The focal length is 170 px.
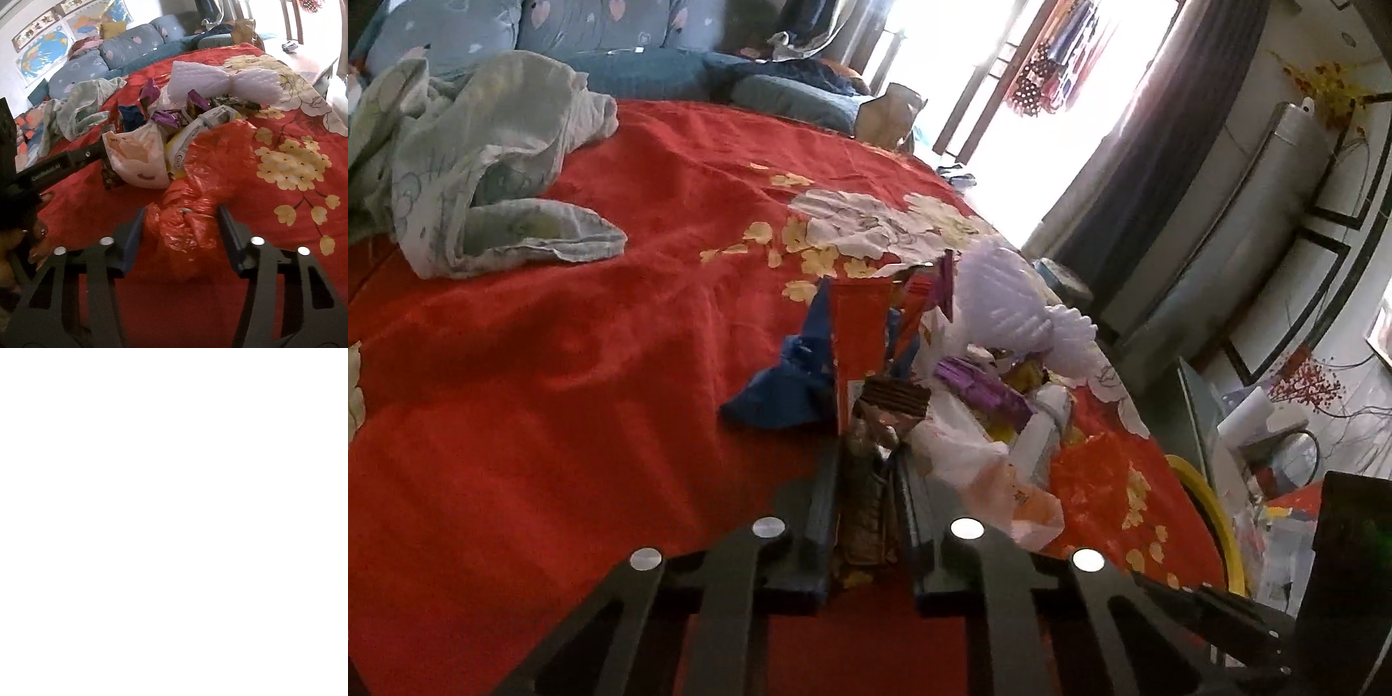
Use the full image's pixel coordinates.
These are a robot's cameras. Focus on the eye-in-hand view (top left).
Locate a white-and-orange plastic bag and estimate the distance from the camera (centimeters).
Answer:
(137,158), 15.6 centimeters

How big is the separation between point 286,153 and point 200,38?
7.071ft

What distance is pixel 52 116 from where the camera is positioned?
388 millimetres

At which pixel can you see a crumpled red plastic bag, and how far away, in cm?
(193,208), 11.1 cm

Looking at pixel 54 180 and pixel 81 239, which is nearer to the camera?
pixel 54 180

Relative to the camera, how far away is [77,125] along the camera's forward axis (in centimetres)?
36.2

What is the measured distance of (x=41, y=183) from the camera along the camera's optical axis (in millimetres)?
96

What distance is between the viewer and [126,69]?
1.609 meters

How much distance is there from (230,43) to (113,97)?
1502 millimetres

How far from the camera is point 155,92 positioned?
206mm

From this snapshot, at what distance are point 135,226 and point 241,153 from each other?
97mm

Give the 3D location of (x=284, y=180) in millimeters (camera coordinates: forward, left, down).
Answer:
(128, -102, 6)

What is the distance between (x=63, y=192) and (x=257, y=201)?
284 mm

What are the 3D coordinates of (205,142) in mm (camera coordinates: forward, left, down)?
(138, -27, -27)

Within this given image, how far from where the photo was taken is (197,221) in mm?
103

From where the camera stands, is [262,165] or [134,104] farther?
[134,104]

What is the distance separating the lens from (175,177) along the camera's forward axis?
174 millimetres

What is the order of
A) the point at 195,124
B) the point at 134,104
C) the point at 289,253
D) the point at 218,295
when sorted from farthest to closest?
the point at 134,104 > the point at 195,124 > the point at 218,295 > the point at 289,253

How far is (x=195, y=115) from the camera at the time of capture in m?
0.182
